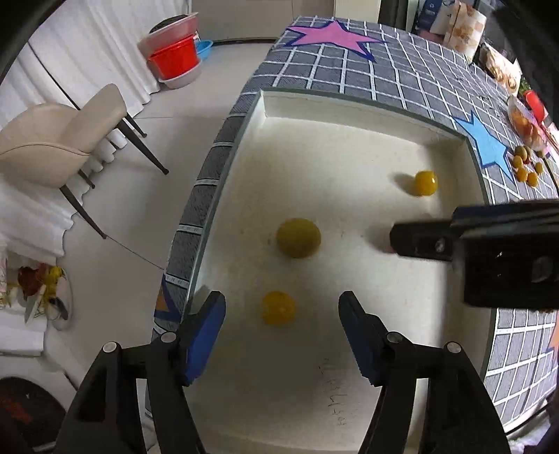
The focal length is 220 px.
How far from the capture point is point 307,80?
0.687ft

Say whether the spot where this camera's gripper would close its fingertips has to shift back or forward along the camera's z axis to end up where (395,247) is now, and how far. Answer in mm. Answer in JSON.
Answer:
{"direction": "back", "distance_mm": 25}

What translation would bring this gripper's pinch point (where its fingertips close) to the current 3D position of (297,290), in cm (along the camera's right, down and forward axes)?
(1.0, -0.1, 0.7)

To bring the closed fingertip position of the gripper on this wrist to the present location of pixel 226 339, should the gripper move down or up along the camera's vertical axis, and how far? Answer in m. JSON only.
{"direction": "down", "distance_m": 0.033}

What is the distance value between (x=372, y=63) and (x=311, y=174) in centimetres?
24.8

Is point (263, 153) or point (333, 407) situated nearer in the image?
point (333, 407)

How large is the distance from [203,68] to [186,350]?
1761 mm

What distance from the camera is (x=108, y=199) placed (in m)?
0.85

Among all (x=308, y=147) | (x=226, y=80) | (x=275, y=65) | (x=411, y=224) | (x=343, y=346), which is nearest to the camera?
(x=411, y=224)

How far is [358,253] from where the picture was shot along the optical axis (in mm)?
142

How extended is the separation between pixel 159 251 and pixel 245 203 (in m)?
0.75

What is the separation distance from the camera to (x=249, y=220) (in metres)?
0.15

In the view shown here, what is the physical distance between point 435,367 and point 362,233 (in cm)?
10.5

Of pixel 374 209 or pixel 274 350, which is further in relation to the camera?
pixel 374 209

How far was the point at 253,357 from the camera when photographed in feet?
0.41

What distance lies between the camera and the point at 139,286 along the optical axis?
71.4cm

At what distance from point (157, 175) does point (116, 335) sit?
0.76 m

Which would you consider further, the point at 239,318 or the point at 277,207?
the point at 277,207

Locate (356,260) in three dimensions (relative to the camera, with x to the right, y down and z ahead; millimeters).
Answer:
(51, 15, 140)

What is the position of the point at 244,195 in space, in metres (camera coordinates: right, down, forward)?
(-0.029, -0.033, 0.161)

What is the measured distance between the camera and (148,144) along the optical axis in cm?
93.5

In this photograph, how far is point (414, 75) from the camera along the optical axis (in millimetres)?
212

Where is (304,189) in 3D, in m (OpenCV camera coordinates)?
(0.017, -0.037, 0.160)

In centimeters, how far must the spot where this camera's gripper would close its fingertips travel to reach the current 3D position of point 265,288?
1.3

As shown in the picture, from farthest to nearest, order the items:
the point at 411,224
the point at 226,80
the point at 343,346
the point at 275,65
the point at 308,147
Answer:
the point at 226,80 > the point at 275,65 > the point at 308,147 > the point at 343,346 > the point at 411,224

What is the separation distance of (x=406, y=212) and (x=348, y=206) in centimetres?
4.9

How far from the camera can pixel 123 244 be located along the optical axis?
2.535ft
